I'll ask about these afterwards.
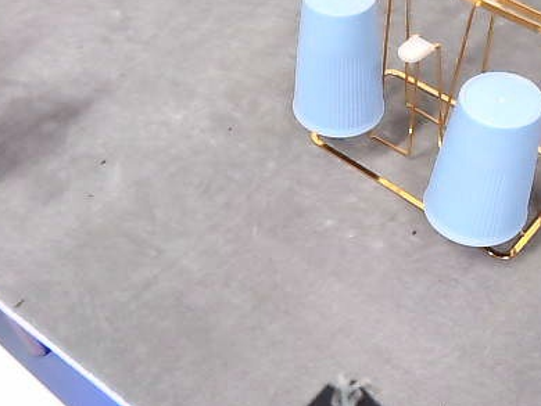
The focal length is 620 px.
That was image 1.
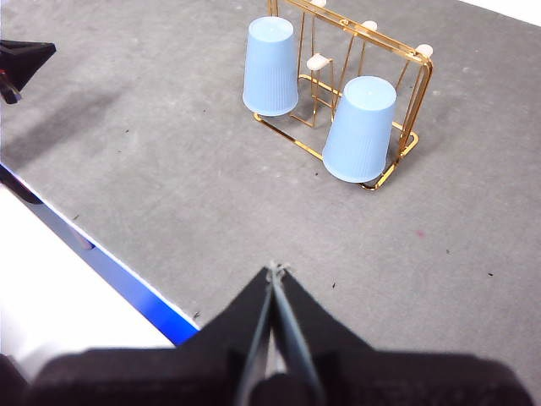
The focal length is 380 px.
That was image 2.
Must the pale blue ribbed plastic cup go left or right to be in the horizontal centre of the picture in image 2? left
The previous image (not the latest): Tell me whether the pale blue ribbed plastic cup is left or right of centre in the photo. right
